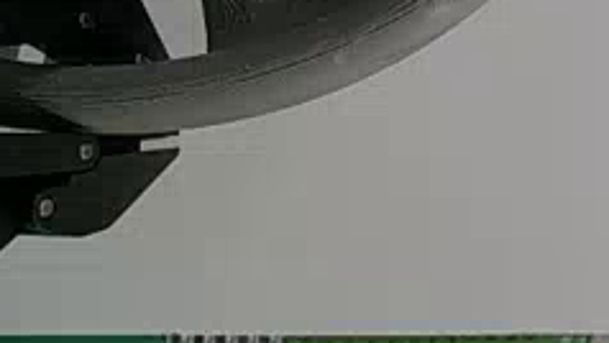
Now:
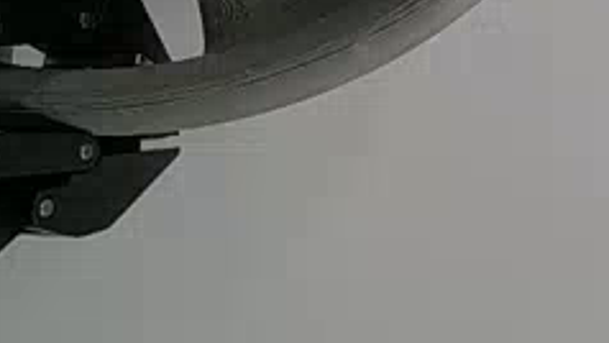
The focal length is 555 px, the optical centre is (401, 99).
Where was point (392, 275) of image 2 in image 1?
[304, 214]
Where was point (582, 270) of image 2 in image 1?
[446, 223]
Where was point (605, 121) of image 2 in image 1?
[477, 116]
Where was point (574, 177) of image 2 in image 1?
[448, 156]
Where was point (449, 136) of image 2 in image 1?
[356, 117]
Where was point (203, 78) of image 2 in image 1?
on the gripper
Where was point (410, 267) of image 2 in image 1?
[318, 210]
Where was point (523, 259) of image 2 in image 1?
[403, 212]
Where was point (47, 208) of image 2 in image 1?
on the gripper
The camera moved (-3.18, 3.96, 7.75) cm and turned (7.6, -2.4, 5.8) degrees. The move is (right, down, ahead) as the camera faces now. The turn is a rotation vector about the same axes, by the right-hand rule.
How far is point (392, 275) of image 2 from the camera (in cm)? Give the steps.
Match in image 1: (304, 214)
Lens distortion: small
With the camera's turn undone = (304, 214) rotated by (-7.6, 2.4, -5.8) degrees = (341, 301)
Disparity in x = 341 − 392 = -51 px
Pixels from centre = 341 − 401 = -60 px
Depth = (focal length × move right − pixels from centre × move ahead) ÷ disparity = (555 × (-3.18) − (-60) × 7.75) ÷ (-51) = (-1764.9 − (-465)) ÷ (-51) = -1299.9 ÷ (-51) = 25.5 cm
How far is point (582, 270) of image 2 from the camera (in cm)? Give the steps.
Match in image 1: (446, 223)
Lens distortion: small
With the camera's turn undone = (446, 223) rotated by (-7.6, 2.4, -5.8) degrees = (488, 297)
Disparity in x = 488 − 582 = -94 px
Pixels from centre = 488 − 401 = 87 px
Depth = (focal length × move right − pixels from centre × move ahead) ÷ disparity = (555 × (-3.18) − 87 × 7.75) ÷ (-94) = (-1764.9 − 674.25) ÷ (-94) = -2439.15 ÷ (-94) = 25.9 cm
